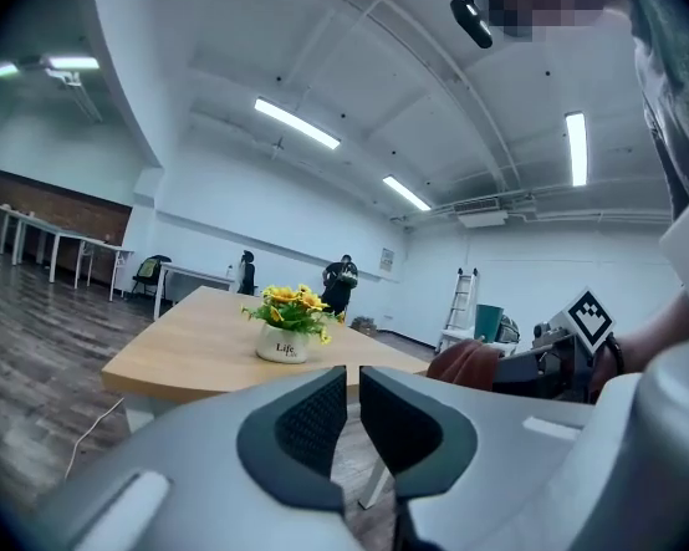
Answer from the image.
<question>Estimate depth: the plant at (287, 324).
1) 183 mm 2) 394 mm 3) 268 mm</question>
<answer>2)</answer>
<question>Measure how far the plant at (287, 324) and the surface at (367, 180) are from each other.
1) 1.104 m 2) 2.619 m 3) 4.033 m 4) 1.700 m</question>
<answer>3)</answer>
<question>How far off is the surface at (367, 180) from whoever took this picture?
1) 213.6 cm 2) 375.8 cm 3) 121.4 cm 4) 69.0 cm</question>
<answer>2)</answer>
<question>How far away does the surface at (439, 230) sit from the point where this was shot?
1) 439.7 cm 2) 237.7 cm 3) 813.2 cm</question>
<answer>1)</answer>
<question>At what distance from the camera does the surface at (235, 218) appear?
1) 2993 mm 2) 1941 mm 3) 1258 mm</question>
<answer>1)</answer>
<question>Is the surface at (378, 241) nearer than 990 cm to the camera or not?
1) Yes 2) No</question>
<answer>1)</answer>
